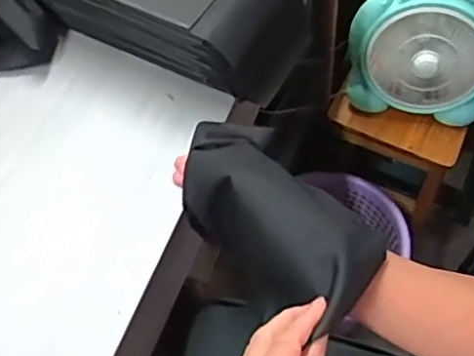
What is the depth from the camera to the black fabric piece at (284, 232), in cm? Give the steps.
Edges: (192, 138), (360, 297)
True size across the view ≈ 18.2 cm
Apparent size = sqrt((360 - 192)^2 + (297 - 138)^2) = 231 px
Focal length ≈ 650 px
Distance = focal length * true size / apparent size = 650 * 18.2 / 231 = 51.2 cm
